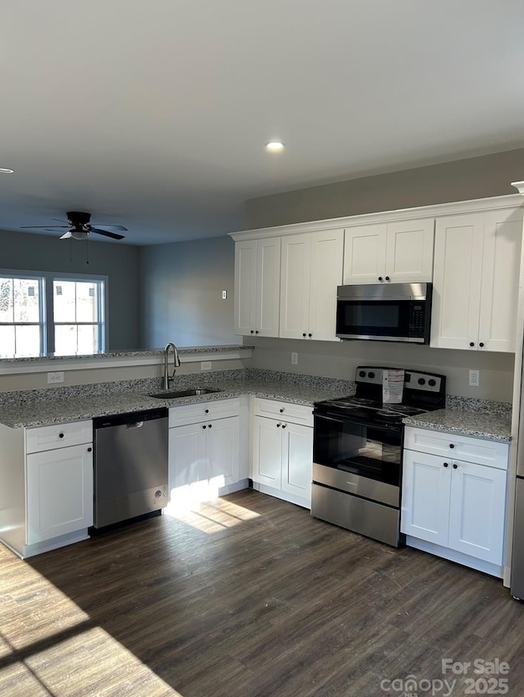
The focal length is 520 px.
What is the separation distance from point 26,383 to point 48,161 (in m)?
1.63

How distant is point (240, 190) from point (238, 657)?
366 cm

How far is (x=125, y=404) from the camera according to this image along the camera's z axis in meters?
3.70

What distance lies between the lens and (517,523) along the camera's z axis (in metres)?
2.82

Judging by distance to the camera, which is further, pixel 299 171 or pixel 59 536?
pixel 299 171

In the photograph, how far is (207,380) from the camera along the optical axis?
4723mm

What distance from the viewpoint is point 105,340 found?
9.00 metres

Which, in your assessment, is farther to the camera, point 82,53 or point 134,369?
point 134,369

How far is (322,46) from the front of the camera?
2.06 metres

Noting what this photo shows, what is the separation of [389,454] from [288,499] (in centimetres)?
113

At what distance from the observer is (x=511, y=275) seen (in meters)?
3.10

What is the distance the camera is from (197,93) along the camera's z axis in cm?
252

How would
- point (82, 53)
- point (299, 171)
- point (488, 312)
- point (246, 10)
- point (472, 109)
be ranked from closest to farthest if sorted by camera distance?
point (246, 10) → point (82, 53) → point (472, 109) → point (488, 312) → point (299, 171)

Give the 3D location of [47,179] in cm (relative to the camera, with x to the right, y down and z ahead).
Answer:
(-182, -143, 439)

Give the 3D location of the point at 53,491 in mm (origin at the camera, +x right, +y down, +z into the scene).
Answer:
(-1299, 893, 3213)

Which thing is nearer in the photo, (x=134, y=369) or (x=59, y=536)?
(x=59, y=536)

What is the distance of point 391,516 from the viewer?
3.41 meters

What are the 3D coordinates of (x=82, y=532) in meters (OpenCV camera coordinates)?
(-1.20, 1.23, 3.45)

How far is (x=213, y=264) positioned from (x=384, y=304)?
478 cm

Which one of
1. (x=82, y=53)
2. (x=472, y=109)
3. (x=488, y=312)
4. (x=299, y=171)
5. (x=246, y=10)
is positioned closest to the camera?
(x=246, y=10)

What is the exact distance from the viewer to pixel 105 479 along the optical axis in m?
3.46

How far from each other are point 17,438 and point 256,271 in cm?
239

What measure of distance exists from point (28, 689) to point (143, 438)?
67.5 inches
